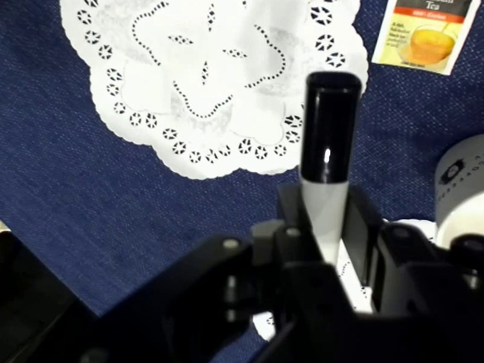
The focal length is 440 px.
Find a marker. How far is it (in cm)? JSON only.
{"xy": [333, 87], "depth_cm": 14.5}
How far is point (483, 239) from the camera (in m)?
0.121
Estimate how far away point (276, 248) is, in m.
0.121
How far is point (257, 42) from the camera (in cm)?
33.9
